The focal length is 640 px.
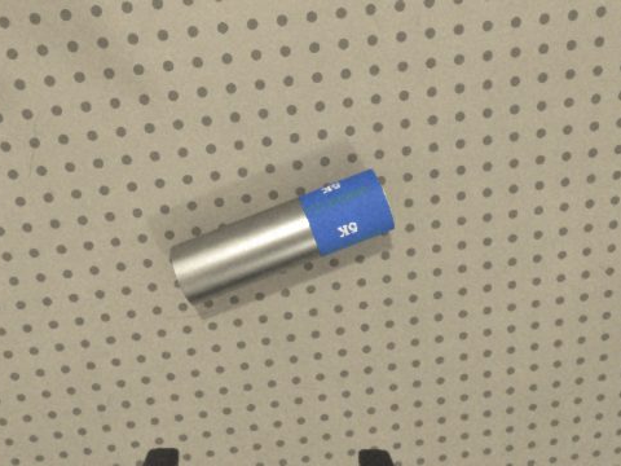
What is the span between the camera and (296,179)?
0.213 metres

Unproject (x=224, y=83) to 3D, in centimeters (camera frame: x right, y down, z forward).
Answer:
(-2.7, -4.7, 19.9)

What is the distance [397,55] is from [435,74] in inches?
0.55

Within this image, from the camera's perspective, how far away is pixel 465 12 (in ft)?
0.659

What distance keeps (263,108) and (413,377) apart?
0.117 m

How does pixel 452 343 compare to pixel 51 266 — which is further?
pixel 452 343

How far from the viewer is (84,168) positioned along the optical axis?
7.98 inches

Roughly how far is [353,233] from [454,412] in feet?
0.320

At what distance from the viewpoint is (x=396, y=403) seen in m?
0.248

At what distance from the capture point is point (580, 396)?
0.844 feet

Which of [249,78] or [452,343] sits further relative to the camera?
[452,343]

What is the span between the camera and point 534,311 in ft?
0.792

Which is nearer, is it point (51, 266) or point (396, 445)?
point (51, 266)

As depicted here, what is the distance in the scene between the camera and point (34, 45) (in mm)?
188

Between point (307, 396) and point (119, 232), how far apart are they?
3.68 inches

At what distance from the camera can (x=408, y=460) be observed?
0.258 meters

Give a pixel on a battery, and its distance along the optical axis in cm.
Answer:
(282,237), 19.7 cm

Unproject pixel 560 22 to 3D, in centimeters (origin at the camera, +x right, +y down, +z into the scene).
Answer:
(7.9, -6.6, 20.6)
